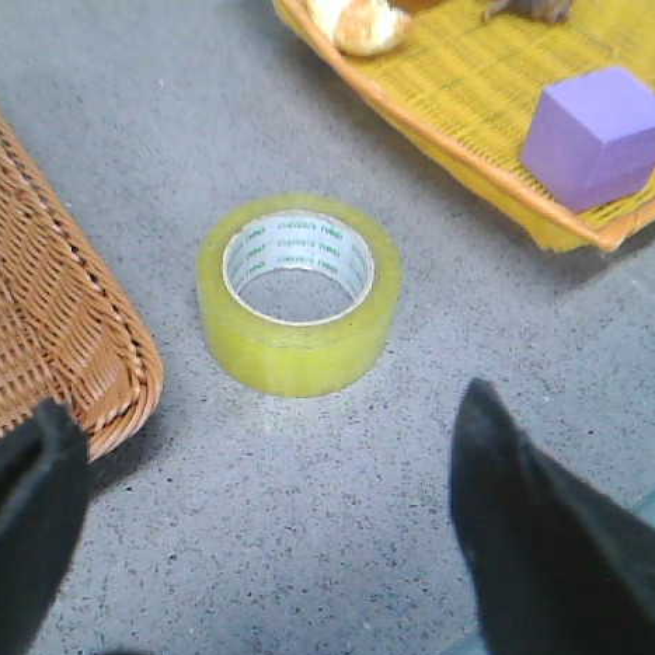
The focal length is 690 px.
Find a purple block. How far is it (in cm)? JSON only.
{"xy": [601, 132], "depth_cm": 40.4}
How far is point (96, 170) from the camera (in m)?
0.48
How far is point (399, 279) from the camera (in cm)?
36.7
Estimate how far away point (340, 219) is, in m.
0.39
